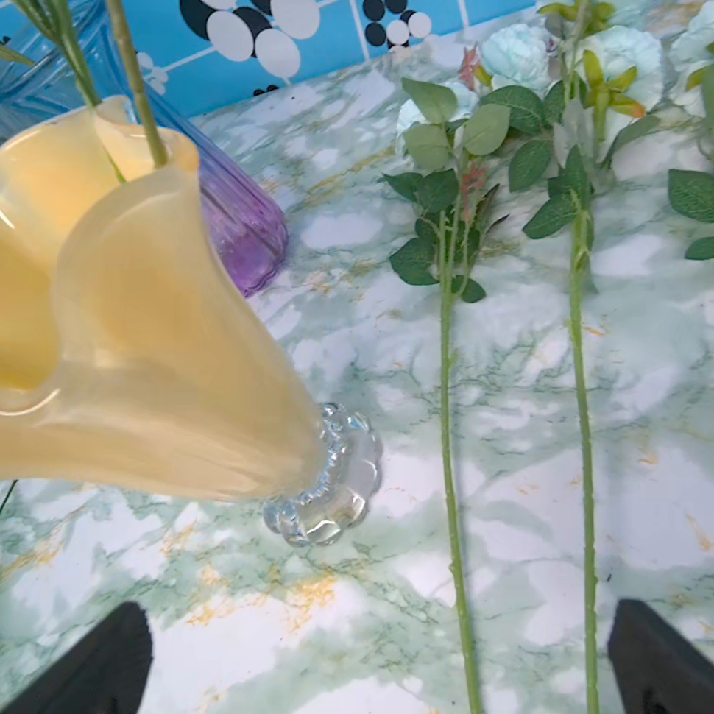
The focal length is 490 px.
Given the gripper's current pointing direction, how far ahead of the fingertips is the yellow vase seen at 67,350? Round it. Around 0.05 meters.
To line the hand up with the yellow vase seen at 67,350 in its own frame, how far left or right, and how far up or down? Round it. 0.08 meters to the left, then 0.03 meters up.
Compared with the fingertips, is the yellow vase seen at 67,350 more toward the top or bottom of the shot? Top.
